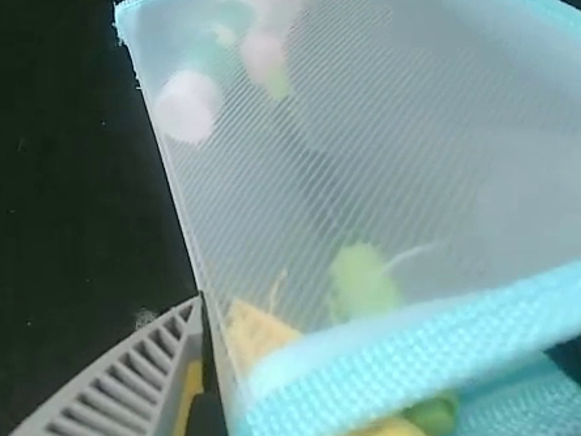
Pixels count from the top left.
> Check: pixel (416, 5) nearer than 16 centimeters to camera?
No
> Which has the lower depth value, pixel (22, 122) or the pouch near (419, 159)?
The pouch near (419, 159)
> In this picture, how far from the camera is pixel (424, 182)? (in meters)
0.192 meters
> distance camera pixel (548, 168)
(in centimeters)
18.3 centimeters
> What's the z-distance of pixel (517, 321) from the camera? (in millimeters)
92 millimeters
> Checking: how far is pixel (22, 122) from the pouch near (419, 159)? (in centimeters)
16.5 centimeters
